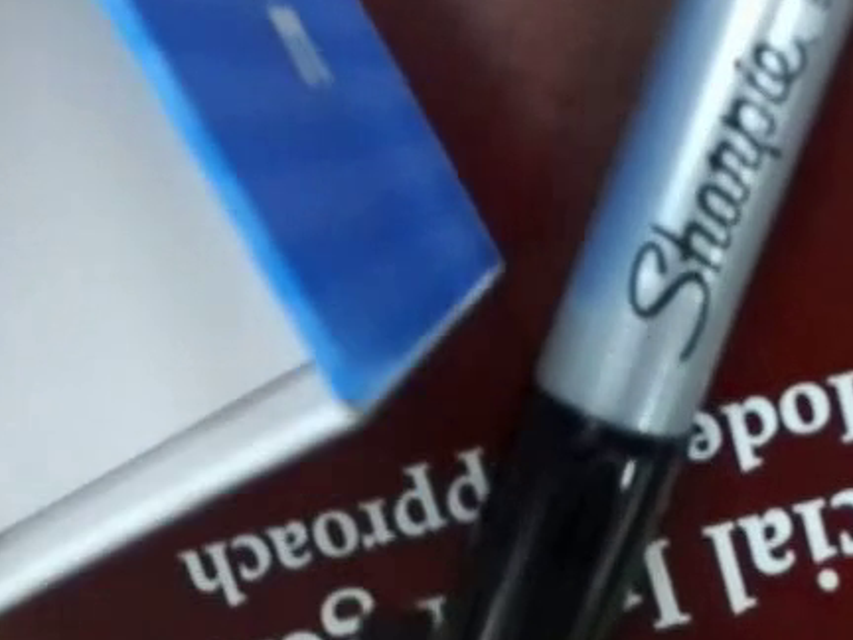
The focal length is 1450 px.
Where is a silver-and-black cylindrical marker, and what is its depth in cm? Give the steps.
Location: (672, 186)
Opposite edges: (590, 229), (745, 289)
Size in the image = √((745 - 590)² + (289 - 229)²) = 166 px
True size ≈ 2.0 cm
Distance from the camera = focal length · true size / size in the image = 1450 · 2.0 / 166 = 17.5 cm
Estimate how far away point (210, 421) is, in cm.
20.4
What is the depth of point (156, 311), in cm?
20.2
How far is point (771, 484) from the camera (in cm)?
19.7
